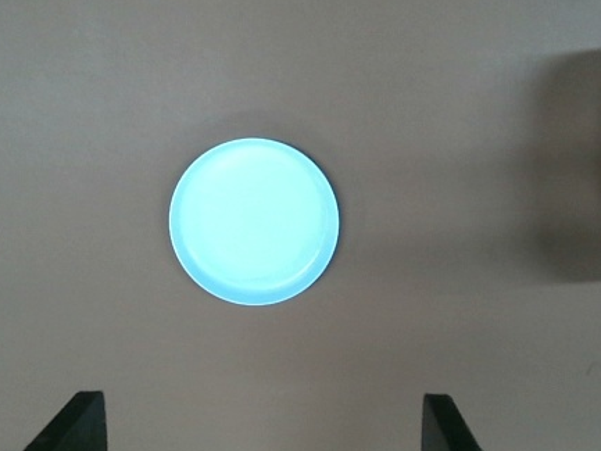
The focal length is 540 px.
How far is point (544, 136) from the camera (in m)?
0.59
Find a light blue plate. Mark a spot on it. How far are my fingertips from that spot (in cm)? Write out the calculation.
Where the fingertips would meet: at (263, 424), depth ≈ 16.4 cm
Light blue plate: at (254, 211), depth ≈ 60.2 cm
Forward = object depth - fingertip depth = 60.2 - 16.4 = 43.8 cm
Right of the fingertips ≈ -3.7 cm
Down from the fingertips ≈ -7.3 cm
Distance = sqrt(forward^2 + right^2 + down^2) = sqrt(43.8^2 + (-3.7)^2 + (-7.3)^2) = 44.6 cm
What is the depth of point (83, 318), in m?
0.63
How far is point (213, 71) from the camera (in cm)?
57.8
